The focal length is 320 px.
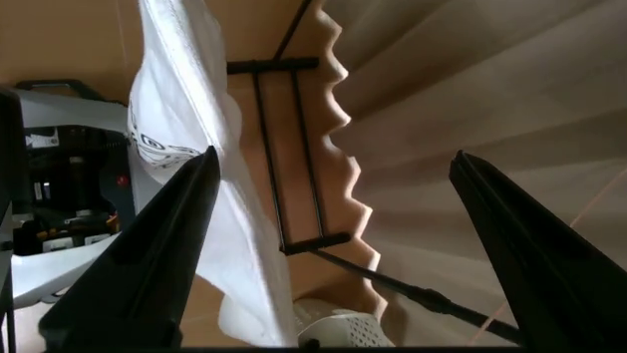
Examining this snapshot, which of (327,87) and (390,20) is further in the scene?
(327,87)

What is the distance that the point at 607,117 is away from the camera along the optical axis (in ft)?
1.576

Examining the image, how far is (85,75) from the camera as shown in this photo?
3.420 ft

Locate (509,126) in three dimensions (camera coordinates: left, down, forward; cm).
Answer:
(-40.8, -10.4, 65.4)

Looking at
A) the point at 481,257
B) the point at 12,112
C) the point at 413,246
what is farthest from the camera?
the point at 413,246

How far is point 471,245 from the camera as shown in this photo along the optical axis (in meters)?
0.791

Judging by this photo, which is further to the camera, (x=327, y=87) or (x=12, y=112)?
(x=327, y=87)

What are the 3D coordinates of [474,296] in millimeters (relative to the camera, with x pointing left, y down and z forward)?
(-415, 308, 810)

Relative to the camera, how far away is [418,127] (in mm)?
948

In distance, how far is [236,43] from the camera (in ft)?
4.214

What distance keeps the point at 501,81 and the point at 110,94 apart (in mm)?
1151

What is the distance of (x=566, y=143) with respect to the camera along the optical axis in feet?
1.766

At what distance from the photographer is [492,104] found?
27.02 inches

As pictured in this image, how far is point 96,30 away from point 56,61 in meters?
0.162

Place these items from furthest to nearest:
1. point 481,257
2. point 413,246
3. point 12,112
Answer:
point 413,246 > point 481,257 > point 12,112

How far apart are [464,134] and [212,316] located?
1.029 meters

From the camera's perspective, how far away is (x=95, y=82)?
105.0 centimetres

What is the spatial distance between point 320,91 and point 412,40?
542 mm

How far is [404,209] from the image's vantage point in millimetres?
1090

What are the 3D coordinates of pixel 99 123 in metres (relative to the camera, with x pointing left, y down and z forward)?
(0.579, -0.144, 0.856)

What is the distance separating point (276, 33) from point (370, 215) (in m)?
0.862

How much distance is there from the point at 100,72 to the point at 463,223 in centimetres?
121.9
